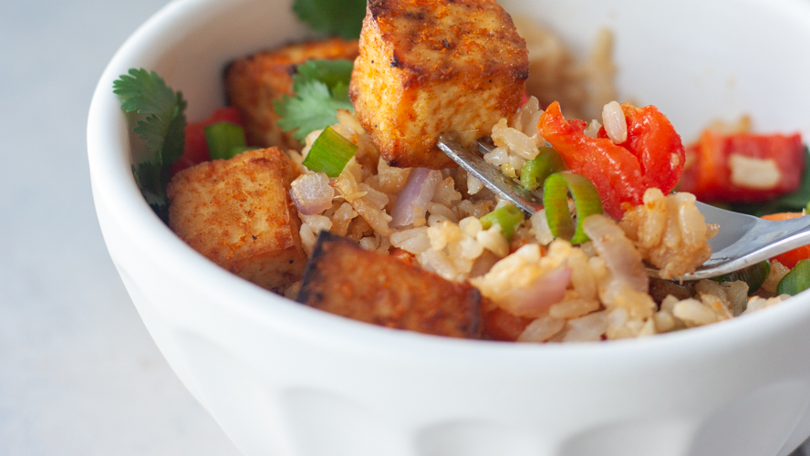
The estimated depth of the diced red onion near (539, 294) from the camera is 17.8 centimeters.
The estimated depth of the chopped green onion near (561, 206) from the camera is 18.9 centimeters.
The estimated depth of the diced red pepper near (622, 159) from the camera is 19.5 centimeters.
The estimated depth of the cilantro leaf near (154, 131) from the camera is 21.2 centimeters.
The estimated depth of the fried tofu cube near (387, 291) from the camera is 17.5 centimeters.
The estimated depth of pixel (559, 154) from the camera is 20.1 centimeters.
